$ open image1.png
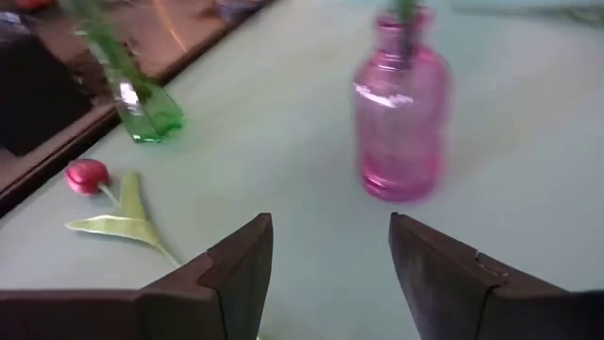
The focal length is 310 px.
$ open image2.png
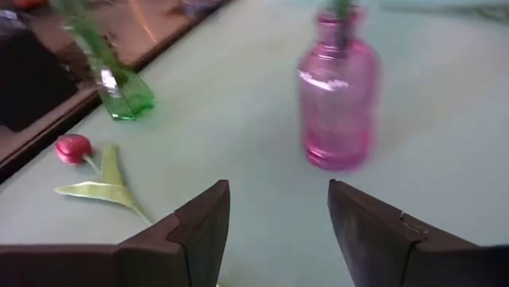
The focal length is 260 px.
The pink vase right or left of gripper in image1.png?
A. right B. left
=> A
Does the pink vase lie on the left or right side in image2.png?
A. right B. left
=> A
